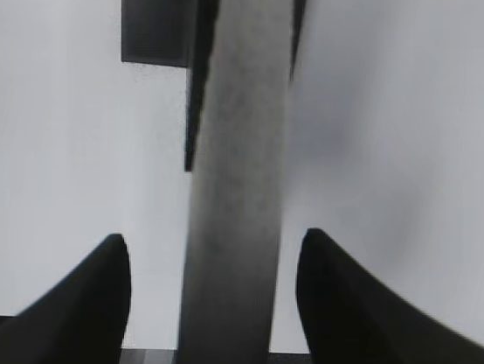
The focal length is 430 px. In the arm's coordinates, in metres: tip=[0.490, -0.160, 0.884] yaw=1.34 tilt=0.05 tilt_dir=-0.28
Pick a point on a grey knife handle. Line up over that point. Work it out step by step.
Grey knife handle: at (231, 201)
Going straight down, the gripper lands at: (216, 267)
Error right in the image ≈ 0.002 m
Error up in the image ≈ 0.041 m
Image right, in the arm's axes = (cos(yaw), sin(yaw)) = (cos(1.34), sin(1.34)) = (0.229, 0.973)
Image up, in the arm's axes = (-sin(yaw), cos(yaw)) = (-0.973, 0.229)
Move = error right × image right + error up × image up = 0.002 × (0.229, 0.973) + 0.041 × (-0.973, 0.229) = (-0.039, 0.011) m
Target = tip + move = (0.490, -0.160) + (-0.039, 0.011) = (0.451, -0.149) m
Length of the move = √((-0.039)² + 0.011²) = 0.041 m
Already lined up (within 0.02 m)? 0.041 ≥ 0.02, so no
